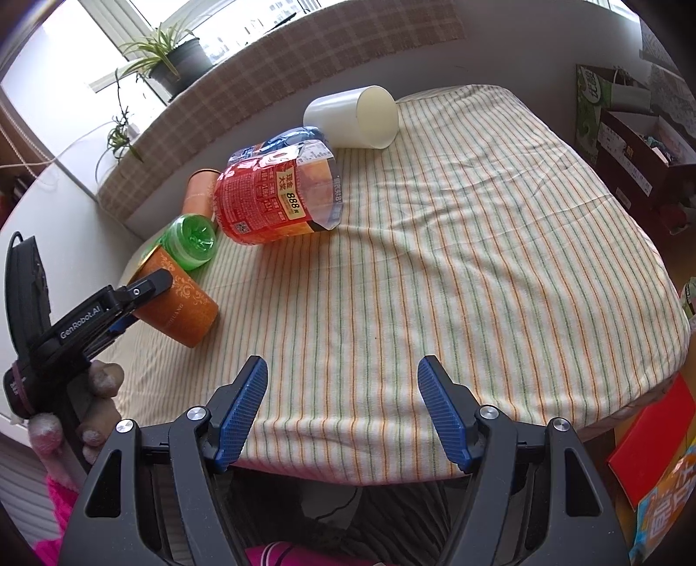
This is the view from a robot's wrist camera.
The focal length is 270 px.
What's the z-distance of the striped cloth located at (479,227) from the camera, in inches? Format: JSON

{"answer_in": 6.7}

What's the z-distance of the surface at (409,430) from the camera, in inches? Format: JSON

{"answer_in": 5.0}

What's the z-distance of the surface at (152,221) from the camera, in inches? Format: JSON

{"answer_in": 22.8}

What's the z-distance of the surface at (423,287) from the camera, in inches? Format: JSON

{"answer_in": 6.6}

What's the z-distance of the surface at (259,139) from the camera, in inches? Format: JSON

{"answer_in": 17.6}

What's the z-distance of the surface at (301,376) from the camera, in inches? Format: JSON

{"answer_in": 6.9}

